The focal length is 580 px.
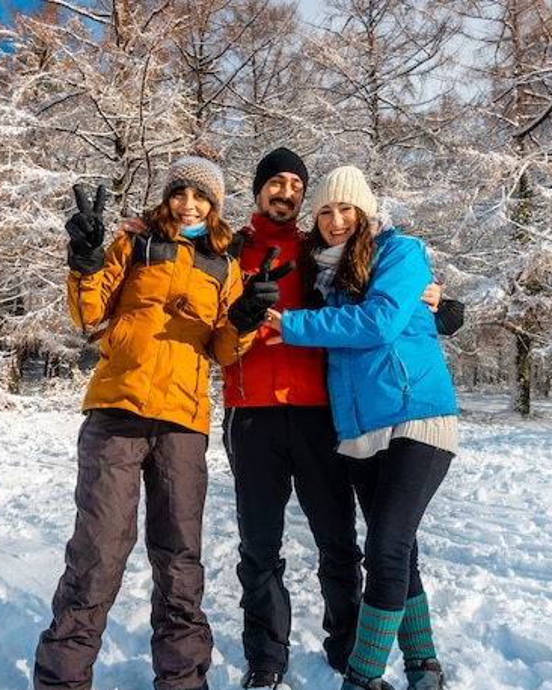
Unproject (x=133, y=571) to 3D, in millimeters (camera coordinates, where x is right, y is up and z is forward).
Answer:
(-821, -1298, 3342)

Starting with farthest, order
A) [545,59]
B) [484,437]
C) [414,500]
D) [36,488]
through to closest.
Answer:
1. [545,59]
2. [484,437]
3. [36,488]
4. [414,500]

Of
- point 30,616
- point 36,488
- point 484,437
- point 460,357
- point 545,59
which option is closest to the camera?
point 30,616

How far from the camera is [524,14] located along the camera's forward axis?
10724mm

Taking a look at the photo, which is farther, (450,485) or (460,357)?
(460,357)

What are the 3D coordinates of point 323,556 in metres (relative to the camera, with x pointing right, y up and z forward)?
(0.20, -0.91, 2.54)

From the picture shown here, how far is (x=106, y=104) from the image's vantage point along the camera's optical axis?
8.21 metres

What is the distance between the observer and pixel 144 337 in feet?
7.62

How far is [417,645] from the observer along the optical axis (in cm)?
226

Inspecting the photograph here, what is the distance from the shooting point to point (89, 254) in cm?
218

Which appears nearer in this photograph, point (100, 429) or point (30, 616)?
point (100, 429)

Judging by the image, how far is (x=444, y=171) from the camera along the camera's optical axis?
35.7ft

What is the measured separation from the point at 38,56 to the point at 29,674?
485 inches

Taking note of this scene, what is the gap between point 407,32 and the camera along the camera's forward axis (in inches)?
433

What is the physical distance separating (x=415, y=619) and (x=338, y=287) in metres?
1.35

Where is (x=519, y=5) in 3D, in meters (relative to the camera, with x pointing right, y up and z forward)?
(4.51, 6.30, 10.66)

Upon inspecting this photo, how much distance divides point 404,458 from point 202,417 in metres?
0.84

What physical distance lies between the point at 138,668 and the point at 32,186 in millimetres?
7514

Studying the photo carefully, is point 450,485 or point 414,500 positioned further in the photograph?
point 450,485

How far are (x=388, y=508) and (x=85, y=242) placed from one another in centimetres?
150

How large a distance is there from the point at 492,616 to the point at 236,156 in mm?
10321

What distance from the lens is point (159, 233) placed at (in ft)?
8.11

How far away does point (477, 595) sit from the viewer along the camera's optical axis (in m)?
2.96
